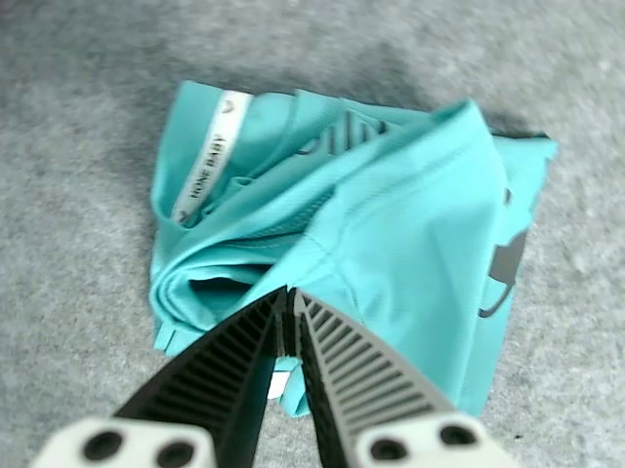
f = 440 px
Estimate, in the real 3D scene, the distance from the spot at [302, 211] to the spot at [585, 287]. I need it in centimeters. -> 14.0 centimeters
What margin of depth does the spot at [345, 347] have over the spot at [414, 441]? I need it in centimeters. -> 3.0 centimeters
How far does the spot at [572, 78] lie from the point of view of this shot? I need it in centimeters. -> 17.6 centimeters
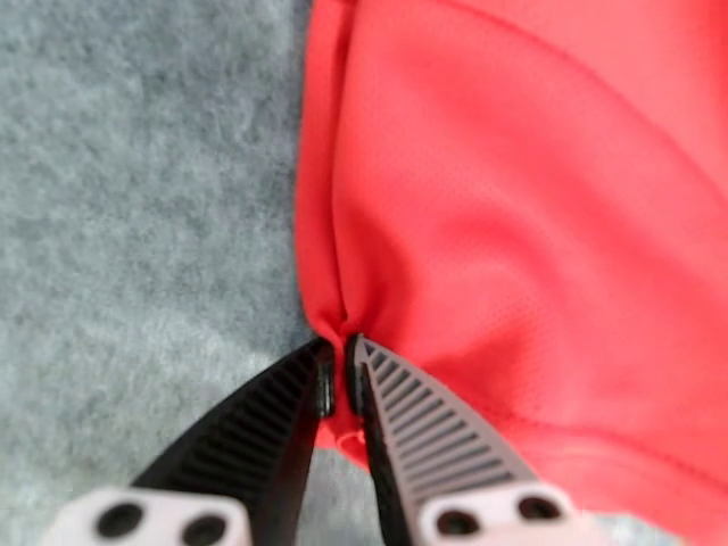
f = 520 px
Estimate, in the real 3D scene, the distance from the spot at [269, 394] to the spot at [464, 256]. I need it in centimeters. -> 6.0 centimeters
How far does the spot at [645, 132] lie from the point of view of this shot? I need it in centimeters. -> 13.0 centimeters
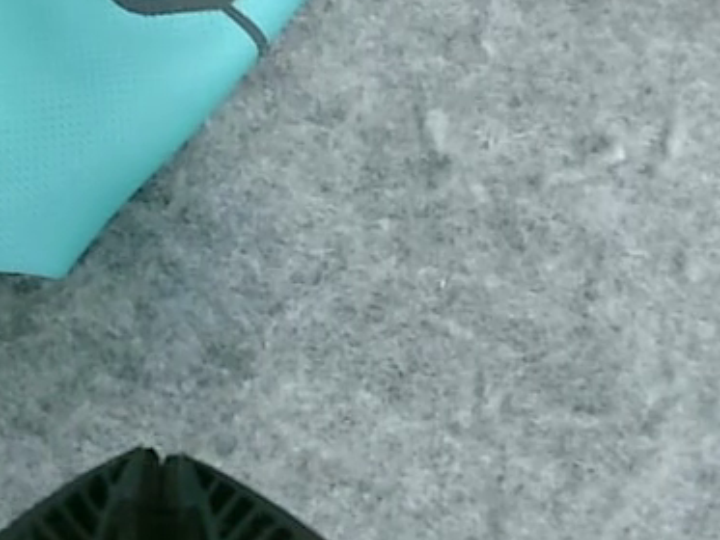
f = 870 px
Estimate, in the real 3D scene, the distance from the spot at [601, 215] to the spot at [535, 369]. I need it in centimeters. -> 3.8 centimeters
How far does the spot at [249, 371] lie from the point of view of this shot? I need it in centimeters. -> 18.5 centimeters
